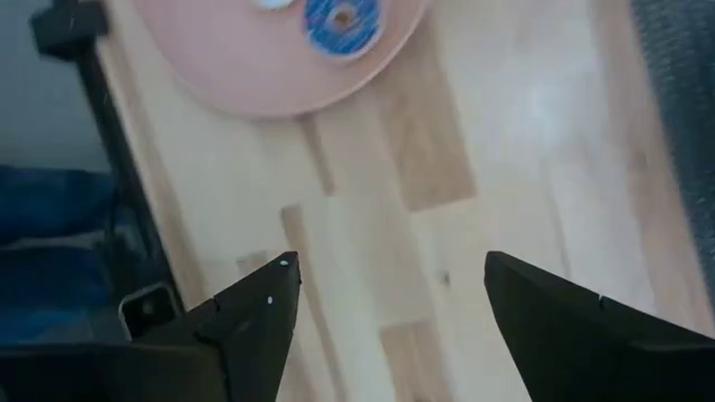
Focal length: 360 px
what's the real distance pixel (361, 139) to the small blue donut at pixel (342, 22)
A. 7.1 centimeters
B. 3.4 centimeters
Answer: A
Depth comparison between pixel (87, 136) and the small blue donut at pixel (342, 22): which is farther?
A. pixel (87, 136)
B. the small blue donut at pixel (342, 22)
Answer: A
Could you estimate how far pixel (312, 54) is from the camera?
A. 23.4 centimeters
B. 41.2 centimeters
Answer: A
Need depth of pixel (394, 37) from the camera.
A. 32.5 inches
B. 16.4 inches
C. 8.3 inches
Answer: C
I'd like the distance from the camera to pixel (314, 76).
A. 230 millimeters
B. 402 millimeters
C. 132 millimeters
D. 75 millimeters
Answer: A
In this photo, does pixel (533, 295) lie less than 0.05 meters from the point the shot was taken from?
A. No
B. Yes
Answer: A
